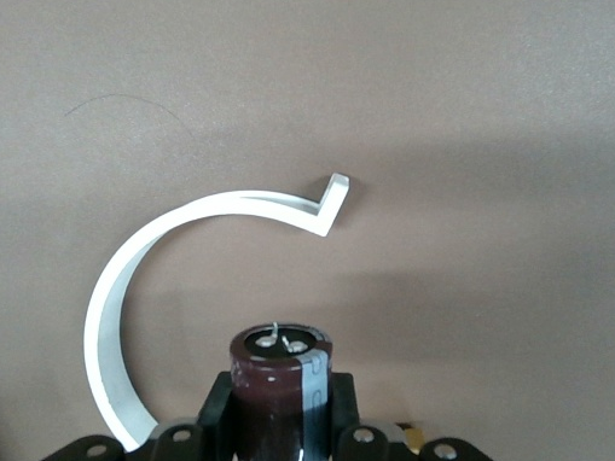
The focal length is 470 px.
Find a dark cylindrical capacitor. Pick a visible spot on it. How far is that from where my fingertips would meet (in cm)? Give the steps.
Where the fingertips would meet: at (283, 416), depth ≈ 16.4 cm
Dark cylindrical capacitor: at (277, 410), depth ≈ 13.1 cm
Forward = object depth - fingertip depth = 13.1 - 16.4 = -3.3 cm
Right of the fingertips ≈ 0.0 cm
Down from the fingertips ≈ -1.4 cm
Straight-line distance = √(forward² + right² + down²) = √((-3.3)² + 0.0² + (-1.4)²) = 3.6 cm
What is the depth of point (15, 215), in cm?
24.1
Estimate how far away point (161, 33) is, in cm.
22.2
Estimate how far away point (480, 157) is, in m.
0.228
